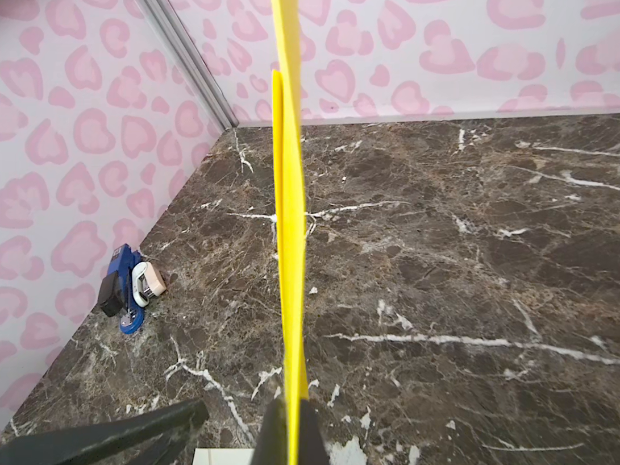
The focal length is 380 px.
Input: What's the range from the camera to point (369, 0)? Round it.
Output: About 0.50 m.
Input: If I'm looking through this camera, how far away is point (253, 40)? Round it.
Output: About 0.63 m.
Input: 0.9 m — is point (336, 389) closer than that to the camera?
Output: Yes.
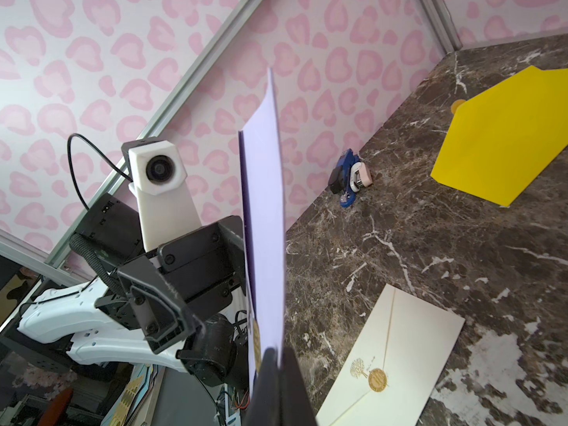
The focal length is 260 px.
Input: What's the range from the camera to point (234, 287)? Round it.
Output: About 0.22 m.
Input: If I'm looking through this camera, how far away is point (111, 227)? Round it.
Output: About 0.23 m.
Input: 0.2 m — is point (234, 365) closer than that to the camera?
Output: No.
